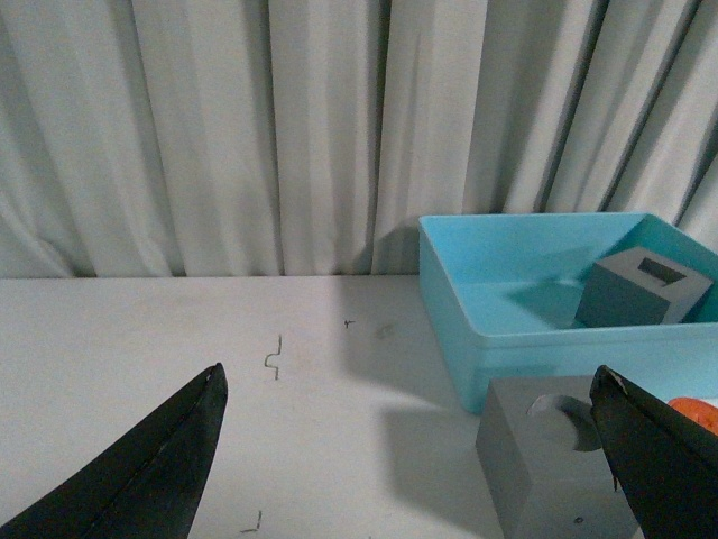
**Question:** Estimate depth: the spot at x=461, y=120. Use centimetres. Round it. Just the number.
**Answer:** 50

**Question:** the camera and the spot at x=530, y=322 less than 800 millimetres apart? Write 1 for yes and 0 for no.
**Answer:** 1

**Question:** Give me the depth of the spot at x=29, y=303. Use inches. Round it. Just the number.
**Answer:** 22

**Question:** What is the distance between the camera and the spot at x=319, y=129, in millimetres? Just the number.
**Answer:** 497

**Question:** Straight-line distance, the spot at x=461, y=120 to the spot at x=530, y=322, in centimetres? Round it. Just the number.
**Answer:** 25

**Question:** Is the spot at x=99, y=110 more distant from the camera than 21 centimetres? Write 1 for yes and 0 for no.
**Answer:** 1

